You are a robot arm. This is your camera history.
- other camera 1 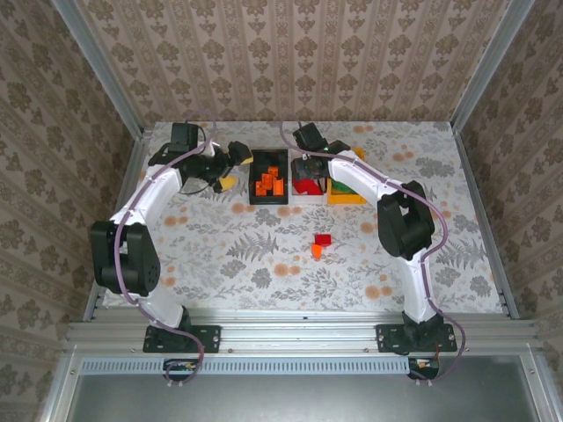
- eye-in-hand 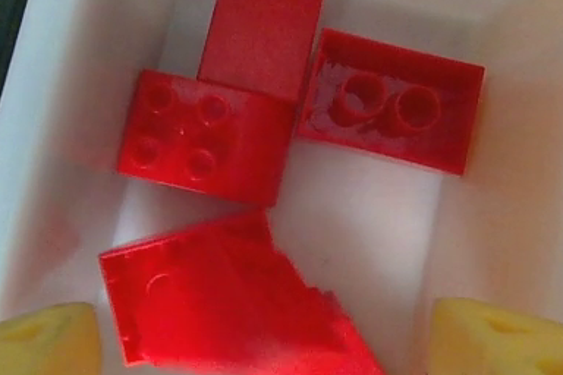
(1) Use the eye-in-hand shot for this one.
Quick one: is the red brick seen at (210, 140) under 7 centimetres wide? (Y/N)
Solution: Y
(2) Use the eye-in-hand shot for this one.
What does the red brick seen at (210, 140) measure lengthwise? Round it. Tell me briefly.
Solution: About 5 centimetres, I think.
